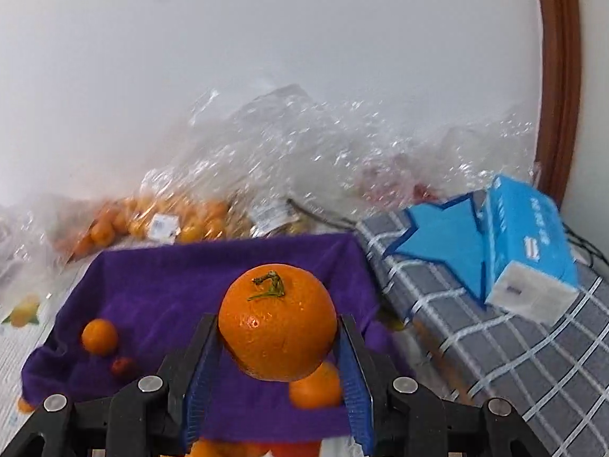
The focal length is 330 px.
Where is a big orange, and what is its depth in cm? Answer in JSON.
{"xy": [276, 313], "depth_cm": 10.1}
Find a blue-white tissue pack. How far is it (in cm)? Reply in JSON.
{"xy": [508, 250], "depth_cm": 22.4}
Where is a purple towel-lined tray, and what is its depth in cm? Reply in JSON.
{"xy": [155, 294], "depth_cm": 36.2}
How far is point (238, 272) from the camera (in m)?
0.370
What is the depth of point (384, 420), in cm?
6.8
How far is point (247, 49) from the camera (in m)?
0.402
